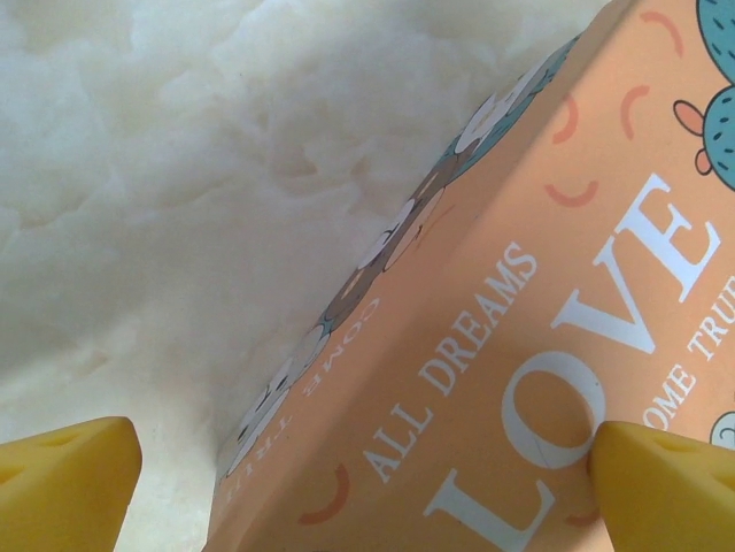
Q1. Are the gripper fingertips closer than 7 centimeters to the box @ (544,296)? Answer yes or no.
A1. Yes

